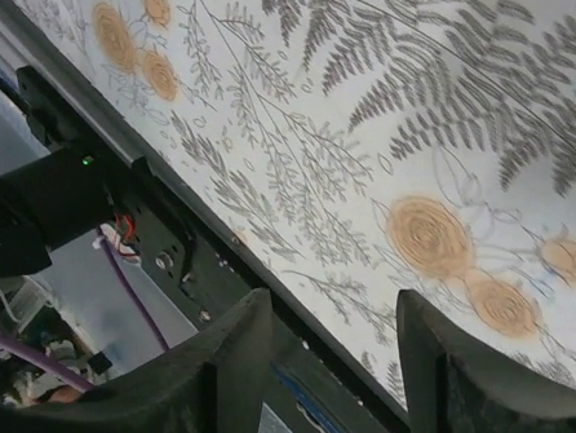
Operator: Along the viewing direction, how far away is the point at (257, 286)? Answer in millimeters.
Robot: 335 mm, roughly.
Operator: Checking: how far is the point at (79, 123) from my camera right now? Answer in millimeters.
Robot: Roughly 391 mm from the viewpoint.
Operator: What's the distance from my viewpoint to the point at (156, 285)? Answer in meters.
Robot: I'd say 0.450 m.
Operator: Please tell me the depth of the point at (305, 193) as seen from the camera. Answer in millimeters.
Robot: The point at (305, 193) sits about 249 mm away.
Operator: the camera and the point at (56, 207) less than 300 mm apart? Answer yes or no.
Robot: no
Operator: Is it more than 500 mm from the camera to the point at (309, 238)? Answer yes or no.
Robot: no
